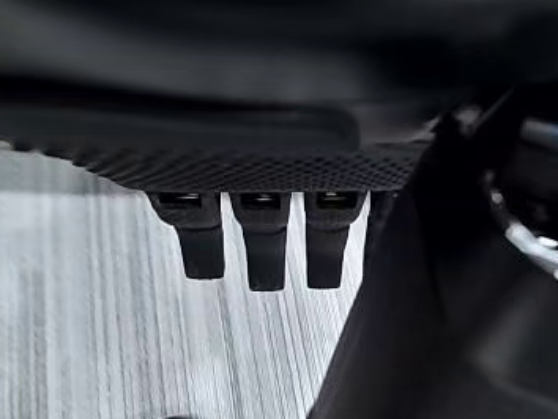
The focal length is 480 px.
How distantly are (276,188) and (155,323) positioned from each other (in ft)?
1.794

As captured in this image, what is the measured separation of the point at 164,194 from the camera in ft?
0.389

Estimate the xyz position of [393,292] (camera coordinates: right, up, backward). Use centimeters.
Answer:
(1.6, -1.2, -6.6)

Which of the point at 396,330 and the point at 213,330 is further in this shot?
the point at 213,330

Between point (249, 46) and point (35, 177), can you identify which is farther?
point (35, 177)

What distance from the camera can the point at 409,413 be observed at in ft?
0.205

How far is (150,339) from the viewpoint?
597 mm

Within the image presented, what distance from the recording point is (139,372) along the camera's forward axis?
58.1 cm

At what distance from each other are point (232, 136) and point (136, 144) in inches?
0.60

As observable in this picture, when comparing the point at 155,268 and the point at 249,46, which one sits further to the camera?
the point at 155,268

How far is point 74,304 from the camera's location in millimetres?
591

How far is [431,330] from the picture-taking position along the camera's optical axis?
0.194 ft

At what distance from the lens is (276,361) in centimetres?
63.2

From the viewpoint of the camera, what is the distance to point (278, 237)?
163mm

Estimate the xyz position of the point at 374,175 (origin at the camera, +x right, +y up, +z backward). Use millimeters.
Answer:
(19, 6, -92)

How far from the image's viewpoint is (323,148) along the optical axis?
0.072 m

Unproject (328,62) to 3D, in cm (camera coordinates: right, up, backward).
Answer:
(0.6, 1.7, -5.6)

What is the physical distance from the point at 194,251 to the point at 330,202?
67mm

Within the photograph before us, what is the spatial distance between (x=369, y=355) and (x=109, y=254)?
0.597m

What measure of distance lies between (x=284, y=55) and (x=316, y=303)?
64.2 cm

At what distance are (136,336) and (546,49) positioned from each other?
60.5cm
